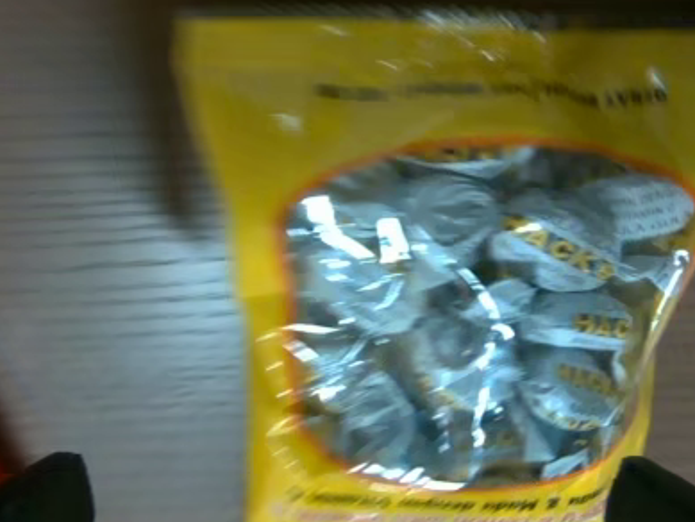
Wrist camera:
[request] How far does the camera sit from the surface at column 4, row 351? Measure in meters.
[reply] 0.144
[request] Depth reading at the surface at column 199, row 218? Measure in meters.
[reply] 0.132
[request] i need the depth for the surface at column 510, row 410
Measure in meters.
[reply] 0.124
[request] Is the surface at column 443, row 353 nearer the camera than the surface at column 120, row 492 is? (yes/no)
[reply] Yes
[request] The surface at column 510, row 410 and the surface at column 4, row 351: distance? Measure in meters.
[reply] 0.124
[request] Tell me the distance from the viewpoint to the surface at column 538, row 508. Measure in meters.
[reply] 0.136
